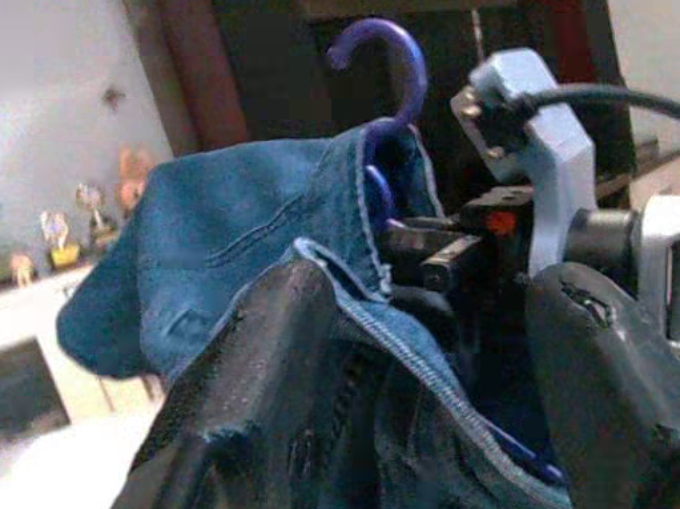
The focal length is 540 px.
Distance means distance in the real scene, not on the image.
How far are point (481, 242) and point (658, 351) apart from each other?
13.5cm

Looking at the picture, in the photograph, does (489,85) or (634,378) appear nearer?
(634,378)

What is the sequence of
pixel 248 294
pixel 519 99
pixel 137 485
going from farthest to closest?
pixel 519 99 → pixel 248 294 → pixel 137 485

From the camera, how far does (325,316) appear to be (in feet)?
0.278

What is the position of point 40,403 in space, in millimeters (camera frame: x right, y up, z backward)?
(-496, -247, -924)

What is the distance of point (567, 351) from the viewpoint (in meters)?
0.077

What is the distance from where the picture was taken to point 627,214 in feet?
0.597

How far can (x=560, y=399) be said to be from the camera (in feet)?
0.259

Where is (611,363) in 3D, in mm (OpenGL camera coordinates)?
(35, -14, -66)

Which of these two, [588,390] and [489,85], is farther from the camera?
[489,85]

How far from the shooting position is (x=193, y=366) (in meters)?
0.071

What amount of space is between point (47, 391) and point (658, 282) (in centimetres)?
98.9

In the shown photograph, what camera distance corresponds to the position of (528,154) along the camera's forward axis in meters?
0.180

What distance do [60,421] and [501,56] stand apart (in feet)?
3.222

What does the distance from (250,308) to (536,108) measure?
0.440 feet

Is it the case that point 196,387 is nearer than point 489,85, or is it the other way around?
point 196,387

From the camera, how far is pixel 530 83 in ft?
0.632

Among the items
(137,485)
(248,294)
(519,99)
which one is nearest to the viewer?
(137,485)

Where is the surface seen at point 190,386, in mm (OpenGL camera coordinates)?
(-18, -16, -67)

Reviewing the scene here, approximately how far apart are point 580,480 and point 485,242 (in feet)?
0.434

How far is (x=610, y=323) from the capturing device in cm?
7.0

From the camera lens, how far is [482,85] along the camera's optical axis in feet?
0.603
